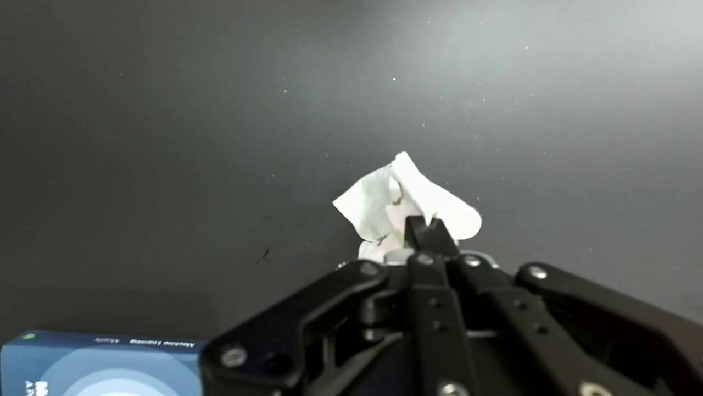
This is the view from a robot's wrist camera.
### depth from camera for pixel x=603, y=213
about 0.445 m

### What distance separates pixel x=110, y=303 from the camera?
about 0.480 m

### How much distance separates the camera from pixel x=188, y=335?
about 0.479 m

